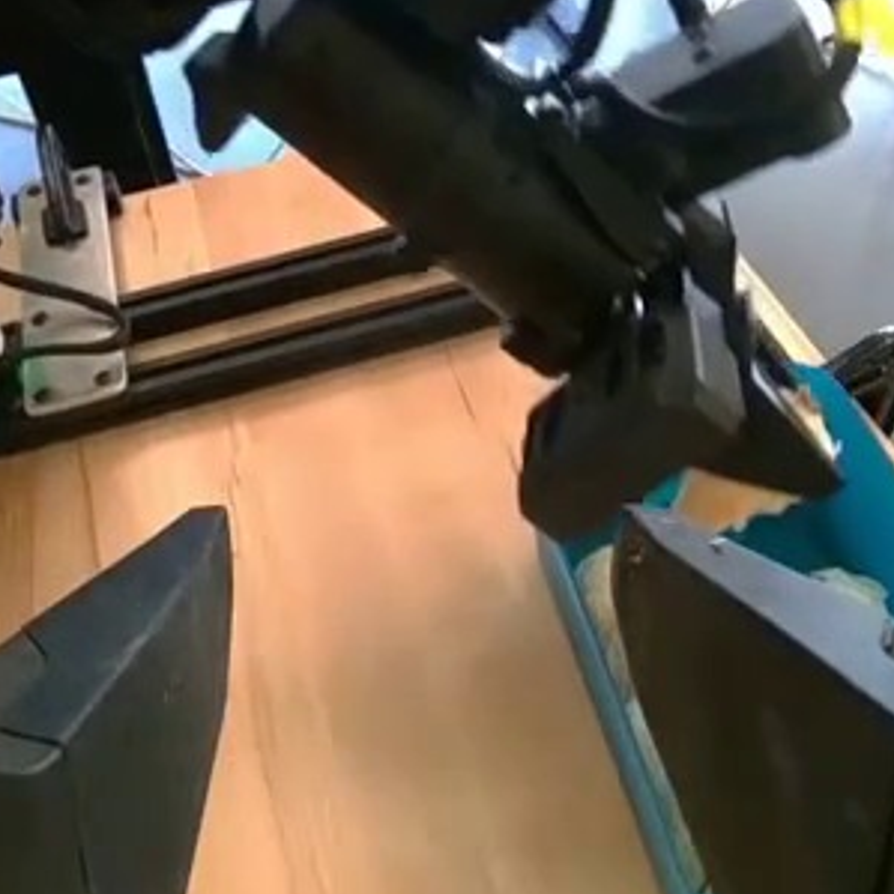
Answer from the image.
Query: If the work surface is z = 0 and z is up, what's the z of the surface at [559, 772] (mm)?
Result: 0 mm
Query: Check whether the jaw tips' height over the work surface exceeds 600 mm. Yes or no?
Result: no
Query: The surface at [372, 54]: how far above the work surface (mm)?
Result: 239 mm
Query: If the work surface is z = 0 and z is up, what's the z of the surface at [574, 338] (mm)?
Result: 164 mm
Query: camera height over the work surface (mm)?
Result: 365 mm
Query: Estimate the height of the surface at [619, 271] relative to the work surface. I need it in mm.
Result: 182 mm
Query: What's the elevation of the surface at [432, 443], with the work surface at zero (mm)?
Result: 0 mm
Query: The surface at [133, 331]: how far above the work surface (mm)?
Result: 17 mm
